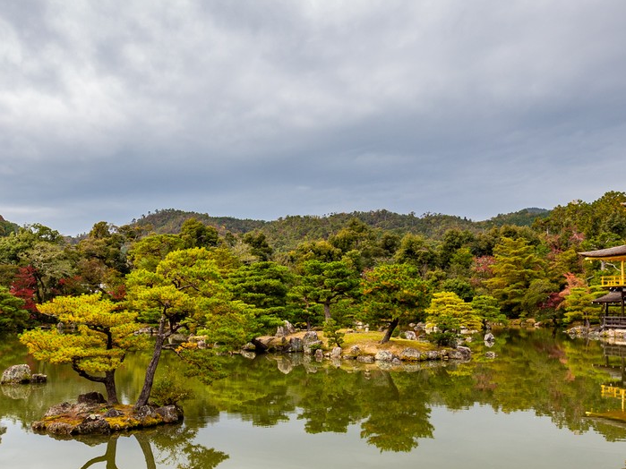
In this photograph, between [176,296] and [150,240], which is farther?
[150,240]

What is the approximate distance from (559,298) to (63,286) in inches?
1291

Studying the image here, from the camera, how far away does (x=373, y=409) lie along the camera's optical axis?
12598 mm

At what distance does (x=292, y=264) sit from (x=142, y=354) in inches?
893

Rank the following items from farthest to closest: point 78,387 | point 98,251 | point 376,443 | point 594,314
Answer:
1. point 98,251
2. point 594,314
3. point 78,387
4. point 376,443

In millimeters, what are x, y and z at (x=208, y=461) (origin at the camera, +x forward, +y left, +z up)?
(8363, 1779, -3828)

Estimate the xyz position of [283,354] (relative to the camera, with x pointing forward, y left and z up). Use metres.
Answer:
(24.00, 1.47, -5.66)

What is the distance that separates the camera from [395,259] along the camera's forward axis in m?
46.0

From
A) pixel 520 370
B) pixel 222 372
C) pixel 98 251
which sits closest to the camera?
pixel 222 372

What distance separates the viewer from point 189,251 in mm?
10637

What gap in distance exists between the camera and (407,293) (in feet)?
72.4

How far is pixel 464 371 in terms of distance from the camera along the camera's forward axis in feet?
60.8

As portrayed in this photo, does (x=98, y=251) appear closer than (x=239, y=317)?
No

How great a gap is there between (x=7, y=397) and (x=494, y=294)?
32.4 m

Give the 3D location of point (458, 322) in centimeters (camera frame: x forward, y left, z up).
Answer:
(2345, -604, -399)

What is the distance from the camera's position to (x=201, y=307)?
416 inches

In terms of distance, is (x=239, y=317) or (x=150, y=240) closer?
(x=239, y=317)

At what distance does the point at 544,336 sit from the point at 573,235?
1611 centimetres

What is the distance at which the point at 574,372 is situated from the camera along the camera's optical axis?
18250mm

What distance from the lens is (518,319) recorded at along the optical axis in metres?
39.7

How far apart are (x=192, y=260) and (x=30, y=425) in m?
5.06

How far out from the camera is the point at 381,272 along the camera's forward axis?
22.1m

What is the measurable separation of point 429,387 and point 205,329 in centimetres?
742
